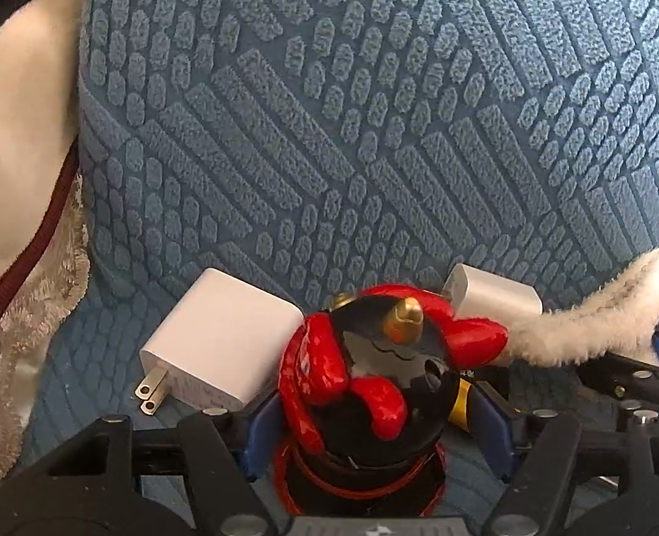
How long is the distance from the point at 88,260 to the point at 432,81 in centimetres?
15.4

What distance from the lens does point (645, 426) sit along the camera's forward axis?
0.265 ft

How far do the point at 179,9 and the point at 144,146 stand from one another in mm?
51

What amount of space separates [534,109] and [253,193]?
10.7 centimetres

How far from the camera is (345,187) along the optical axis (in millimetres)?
171

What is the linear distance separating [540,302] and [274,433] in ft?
0.453

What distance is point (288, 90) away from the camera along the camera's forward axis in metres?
0.146

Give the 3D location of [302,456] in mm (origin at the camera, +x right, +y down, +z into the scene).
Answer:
(-9, 56, 131)

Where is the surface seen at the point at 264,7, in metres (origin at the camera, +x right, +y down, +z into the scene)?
(-0.022, -0.081, 0.128)

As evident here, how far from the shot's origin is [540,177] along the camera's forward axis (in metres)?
0.168

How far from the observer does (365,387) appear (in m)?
0.108

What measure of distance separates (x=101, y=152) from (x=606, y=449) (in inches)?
7.07

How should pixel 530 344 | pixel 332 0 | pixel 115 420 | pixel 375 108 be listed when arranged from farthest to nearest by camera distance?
pixel 530 344
pixel 375 108
pixel 332 0
pixel 115 420

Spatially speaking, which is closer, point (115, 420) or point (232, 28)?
point (115, 420)

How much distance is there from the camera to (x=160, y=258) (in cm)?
18.3

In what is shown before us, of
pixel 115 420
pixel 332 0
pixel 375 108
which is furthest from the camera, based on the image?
pixel 375 108

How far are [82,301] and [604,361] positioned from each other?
0.225 m

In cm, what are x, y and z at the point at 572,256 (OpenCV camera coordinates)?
(11.0, -0.6, 19.1)

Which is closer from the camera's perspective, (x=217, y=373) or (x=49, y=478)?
(x=49, y=478)

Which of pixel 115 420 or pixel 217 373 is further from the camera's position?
pixel 217 373

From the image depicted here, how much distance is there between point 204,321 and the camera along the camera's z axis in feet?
0.567

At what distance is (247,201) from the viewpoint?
0.170 m

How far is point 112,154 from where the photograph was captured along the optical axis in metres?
0.154
